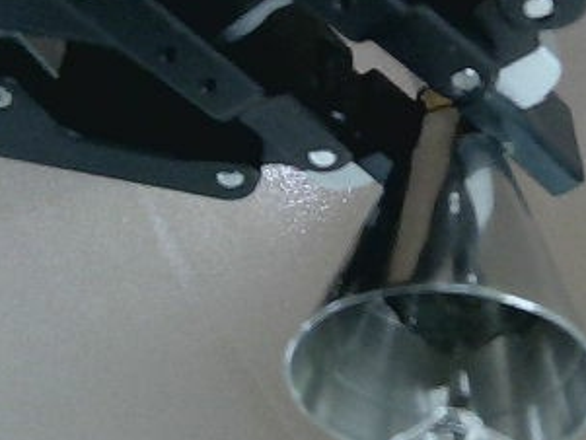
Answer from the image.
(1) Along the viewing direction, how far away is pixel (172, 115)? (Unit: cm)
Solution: 15.9 cm
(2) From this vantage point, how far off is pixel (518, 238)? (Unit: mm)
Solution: 141 mm
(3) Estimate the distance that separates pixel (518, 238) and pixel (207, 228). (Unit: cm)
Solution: 23.5 cm
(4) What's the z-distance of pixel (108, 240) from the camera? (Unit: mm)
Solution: 382 mm
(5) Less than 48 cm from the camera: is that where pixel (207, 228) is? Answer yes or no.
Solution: yes
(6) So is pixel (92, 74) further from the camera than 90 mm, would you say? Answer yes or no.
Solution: yes
